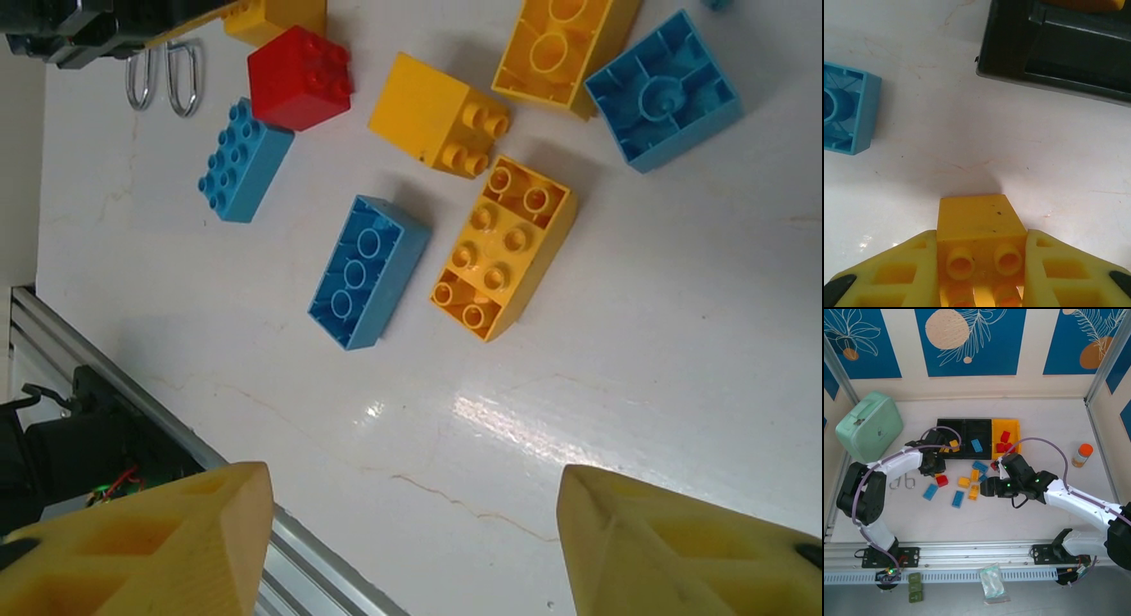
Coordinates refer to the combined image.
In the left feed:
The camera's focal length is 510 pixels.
What's the distance from my viewpoint to the long blue brick @ (369, 269) (centimetres)? Leave out the unit.
22.3
For the TCP to reach the red brick @ (299, 79), what translation is needed in the TCP frame (centimetres)? Leave out the unit. Count right and up and forward as positive.
(-5.3, 6.3, 18.2)
how far to strafe and how far to raise or lower to aim at the long yellow-orange brick @ (501, 247)
(in centimetres) Leave out the unit. Use signs: + is right and up.
(3.2, 0.9)
How far forward is the long yellow-orange brick @ (501, 247), measured from the fingertips along where the gripper points (centimetres)? Leave out the unit.
10.7
